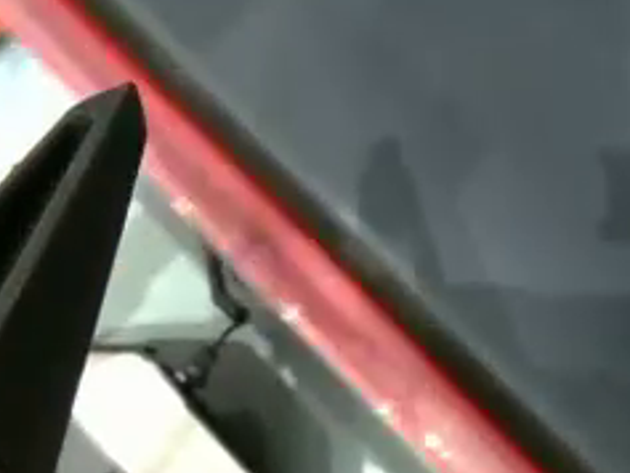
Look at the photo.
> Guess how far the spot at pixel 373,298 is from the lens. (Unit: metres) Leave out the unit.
0.236
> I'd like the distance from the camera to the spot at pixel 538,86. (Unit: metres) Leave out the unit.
0.237
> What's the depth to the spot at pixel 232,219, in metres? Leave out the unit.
0.257
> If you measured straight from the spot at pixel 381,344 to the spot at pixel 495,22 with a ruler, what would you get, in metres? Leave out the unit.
0.097
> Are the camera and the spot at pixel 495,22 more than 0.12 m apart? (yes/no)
Yes
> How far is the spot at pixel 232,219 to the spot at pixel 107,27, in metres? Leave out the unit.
0.070
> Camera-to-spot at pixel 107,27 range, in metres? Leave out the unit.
0.266
